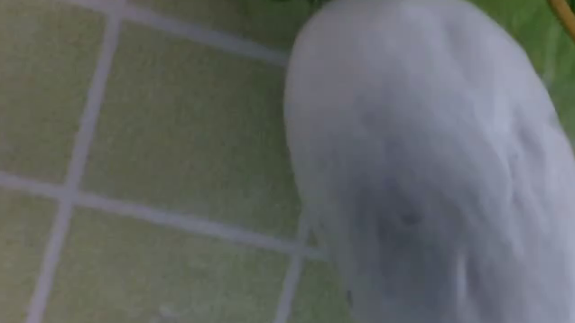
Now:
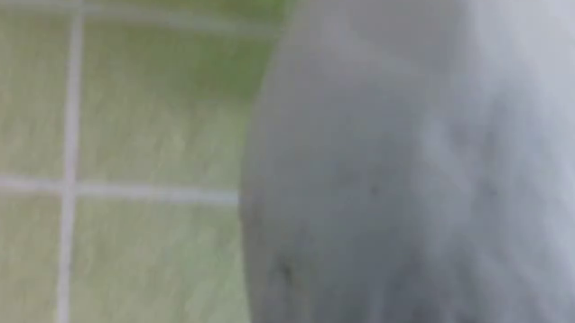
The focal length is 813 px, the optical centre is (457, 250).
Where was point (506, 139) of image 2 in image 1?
moved
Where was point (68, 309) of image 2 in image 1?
out of view
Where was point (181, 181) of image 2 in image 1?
hidden
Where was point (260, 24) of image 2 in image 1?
hidden
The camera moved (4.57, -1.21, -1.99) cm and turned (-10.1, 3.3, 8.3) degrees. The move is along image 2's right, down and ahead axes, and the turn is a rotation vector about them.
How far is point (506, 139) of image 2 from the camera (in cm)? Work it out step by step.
Same point in image 1: it moved, so can't triangulate
Depth by eye ~ 8.8 cm
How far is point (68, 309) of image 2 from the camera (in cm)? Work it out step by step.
Same point in image 1: out of view, so can't triangulate
Depth by eye ~ 20.0 cm
